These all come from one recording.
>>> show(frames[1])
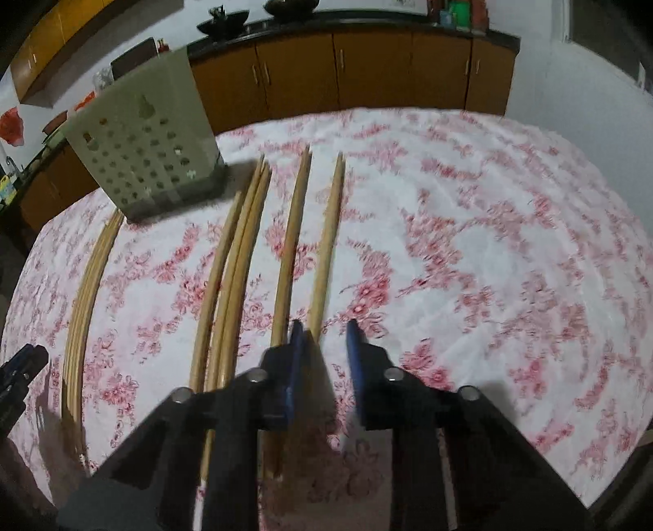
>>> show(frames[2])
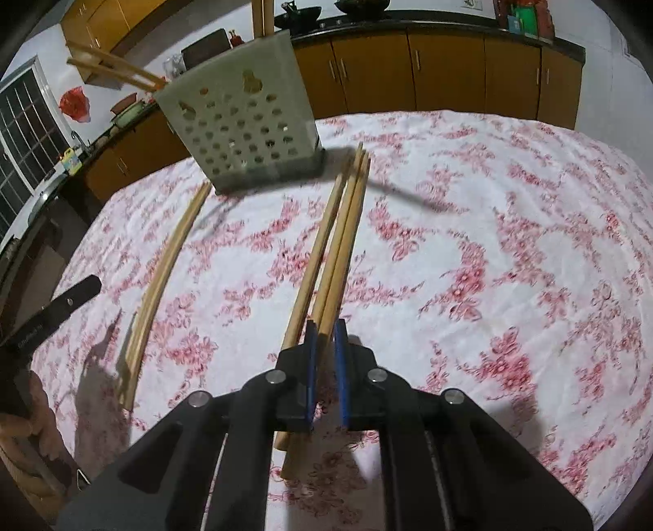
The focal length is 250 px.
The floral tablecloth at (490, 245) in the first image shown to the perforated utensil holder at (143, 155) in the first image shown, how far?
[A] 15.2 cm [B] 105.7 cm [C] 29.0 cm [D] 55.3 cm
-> C
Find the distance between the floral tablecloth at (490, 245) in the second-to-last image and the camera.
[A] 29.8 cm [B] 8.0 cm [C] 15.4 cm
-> C
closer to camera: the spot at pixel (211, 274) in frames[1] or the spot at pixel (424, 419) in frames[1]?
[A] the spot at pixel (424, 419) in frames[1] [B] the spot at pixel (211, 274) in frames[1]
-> A
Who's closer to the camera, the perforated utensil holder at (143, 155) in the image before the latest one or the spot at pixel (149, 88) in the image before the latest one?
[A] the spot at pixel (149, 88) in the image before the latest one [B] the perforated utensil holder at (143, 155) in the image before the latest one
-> A
